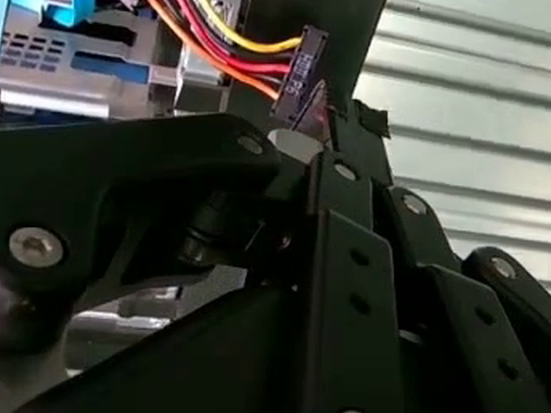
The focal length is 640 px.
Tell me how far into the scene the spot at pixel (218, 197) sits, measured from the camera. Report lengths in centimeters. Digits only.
10.8

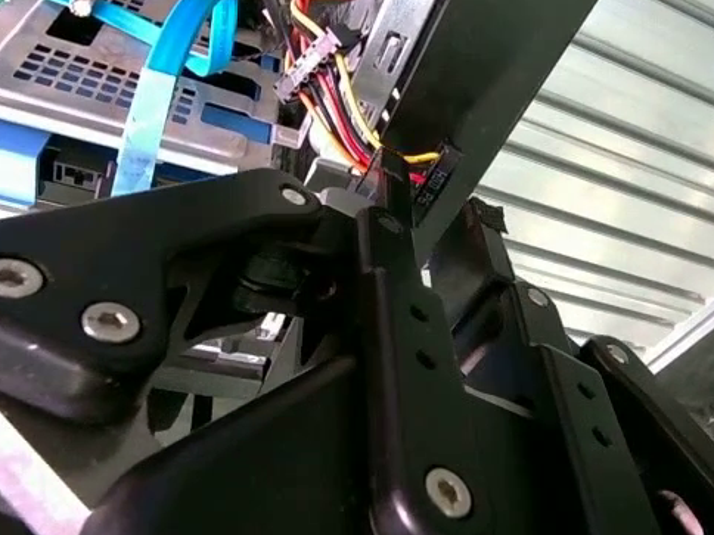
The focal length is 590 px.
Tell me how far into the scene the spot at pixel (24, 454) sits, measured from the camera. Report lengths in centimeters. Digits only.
6.5

